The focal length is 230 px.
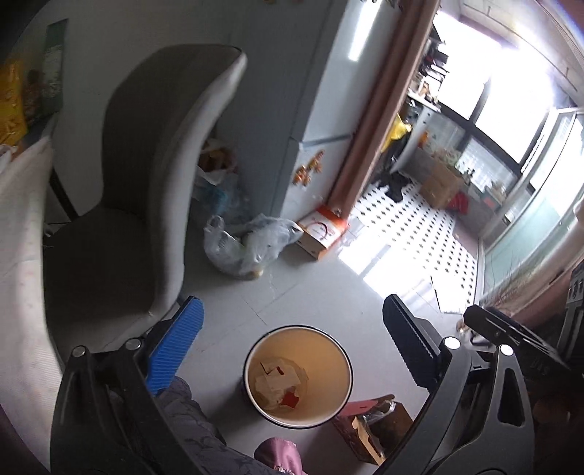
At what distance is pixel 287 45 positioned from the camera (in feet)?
1.832

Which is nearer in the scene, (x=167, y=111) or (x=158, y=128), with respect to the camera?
(x=167, y=111)

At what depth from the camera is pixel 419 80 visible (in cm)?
118.4

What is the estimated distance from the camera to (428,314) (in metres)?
1.082

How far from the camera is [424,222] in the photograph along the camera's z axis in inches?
69.52

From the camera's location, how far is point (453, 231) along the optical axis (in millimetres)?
1833

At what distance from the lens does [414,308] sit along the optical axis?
43.02 inches

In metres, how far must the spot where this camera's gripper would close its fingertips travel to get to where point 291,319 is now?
0.845

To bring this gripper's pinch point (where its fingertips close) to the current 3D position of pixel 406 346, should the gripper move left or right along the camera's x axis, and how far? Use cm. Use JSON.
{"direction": "right", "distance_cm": 5.0}

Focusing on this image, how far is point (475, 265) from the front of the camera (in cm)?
155.9

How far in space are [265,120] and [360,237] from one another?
92.3 cm

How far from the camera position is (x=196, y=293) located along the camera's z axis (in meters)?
0.872

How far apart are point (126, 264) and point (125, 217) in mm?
170

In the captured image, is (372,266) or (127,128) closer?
(127,128)

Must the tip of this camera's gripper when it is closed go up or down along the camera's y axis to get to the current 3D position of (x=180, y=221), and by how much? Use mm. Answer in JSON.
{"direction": "up", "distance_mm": 54}

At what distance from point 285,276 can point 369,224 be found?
2.548ft

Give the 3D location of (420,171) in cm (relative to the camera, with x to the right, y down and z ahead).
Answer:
(157.4, -76.4, 234.7)

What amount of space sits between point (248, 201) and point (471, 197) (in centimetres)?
253.9

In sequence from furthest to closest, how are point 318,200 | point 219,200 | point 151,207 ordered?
1. point 318,200
2. point 219,200
3. point 151,207

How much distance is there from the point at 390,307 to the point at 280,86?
0.801 meters

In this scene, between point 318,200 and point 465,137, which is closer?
point 318,200

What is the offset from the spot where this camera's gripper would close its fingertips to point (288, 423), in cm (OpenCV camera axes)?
(-0.6, 34.9, 20.4)

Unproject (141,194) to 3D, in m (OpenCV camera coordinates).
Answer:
(-0.373, -0.099, 0.459)

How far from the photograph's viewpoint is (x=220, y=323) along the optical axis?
0.817 metres

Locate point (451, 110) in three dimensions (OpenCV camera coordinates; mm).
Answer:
(1853, -1439, 1814)

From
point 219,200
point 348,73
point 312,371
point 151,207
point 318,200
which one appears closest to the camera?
point 151,207

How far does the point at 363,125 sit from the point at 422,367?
3.639 ft
